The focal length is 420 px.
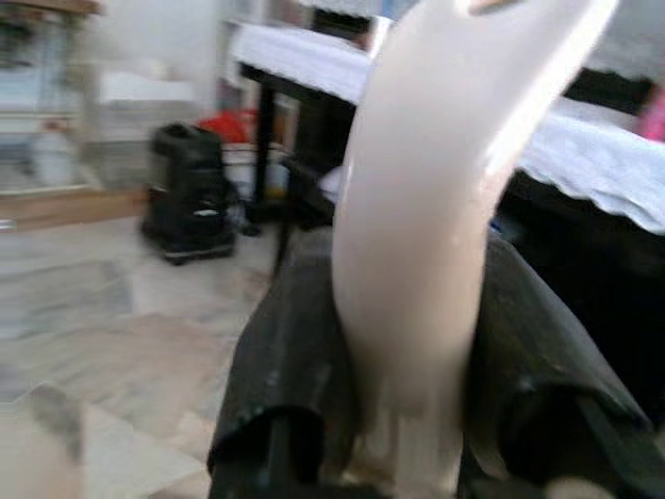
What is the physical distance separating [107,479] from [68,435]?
13.2 cm

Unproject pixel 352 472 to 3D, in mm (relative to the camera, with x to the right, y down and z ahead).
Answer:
(3, 41, 74)

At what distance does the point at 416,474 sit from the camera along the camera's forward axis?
7.1 cm

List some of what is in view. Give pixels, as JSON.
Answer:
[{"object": "cream dustpan handle", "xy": [426, 208]}]

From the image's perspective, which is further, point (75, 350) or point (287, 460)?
point (75, 350)

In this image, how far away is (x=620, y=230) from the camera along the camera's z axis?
2.229ft

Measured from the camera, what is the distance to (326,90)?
107.2 centimetres

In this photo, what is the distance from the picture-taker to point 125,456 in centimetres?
83.4

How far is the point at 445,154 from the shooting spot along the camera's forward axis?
85 millimetres

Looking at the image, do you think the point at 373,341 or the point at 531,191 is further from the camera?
the point at 531,191

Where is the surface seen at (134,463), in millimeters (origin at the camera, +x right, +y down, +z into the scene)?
(-399, 438, 829)

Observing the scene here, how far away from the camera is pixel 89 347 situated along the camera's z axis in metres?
1.021

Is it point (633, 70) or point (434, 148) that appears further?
point (633, 70)

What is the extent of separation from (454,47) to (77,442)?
3.377 feet

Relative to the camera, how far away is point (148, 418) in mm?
899

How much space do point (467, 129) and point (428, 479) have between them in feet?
0.214

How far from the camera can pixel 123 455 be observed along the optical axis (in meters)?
0.835

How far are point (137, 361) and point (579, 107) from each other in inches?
44.09
